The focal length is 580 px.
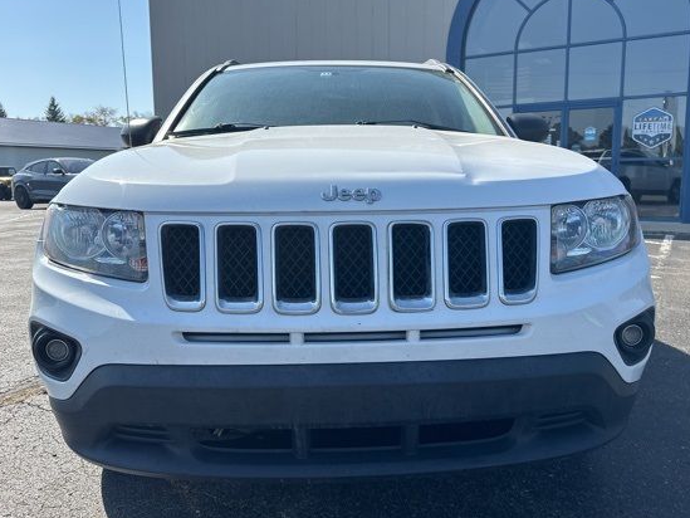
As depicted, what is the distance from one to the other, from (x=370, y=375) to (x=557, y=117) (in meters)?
12.6

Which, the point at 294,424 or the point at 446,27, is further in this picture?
the point at 446,27

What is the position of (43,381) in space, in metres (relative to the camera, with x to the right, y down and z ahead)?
(-0.92, 0.37, 1.80)

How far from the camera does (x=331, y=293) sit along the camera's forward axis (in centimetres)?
159

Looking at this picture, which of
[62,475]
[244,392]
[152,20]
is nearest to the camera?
[244,392]

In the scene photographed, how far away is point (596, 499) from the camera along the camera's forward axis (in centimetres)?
214

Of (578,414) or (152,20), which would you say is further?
(152,20)

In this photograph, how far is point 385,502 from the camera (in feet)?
6.94

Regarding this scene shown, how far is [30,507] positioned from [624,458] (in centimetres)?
231

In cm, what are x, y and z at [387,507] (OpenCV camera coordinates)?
(15, 88, 209)

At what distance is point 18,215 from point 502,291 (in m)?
17.7

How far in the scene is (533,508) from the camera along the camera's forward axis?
209 cm

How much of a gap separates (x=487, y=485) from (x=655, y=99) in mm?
11884

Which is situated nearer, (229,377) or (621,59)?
(229,377)

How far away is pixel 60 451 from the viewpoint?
8.37 feet

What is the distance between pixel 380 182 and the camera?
5.41 feet

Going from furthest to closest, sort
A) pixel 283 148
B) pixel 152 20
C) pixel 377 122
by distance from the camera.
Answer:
1. pixel 152 20
2. pixel 377 122
3. pixel 283 148

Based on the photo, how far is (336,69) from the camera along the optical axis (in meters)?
3.40

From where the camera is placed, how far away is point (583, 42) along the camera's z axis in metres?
12.2

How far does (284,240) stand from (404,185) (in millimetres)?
369

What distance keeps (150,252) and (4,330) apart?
11.2 ft

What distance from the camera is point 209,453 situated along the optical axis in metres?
1.67

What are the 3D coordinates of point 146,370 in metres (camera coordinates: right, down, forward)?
(-0.54, 0.30, 1.60)
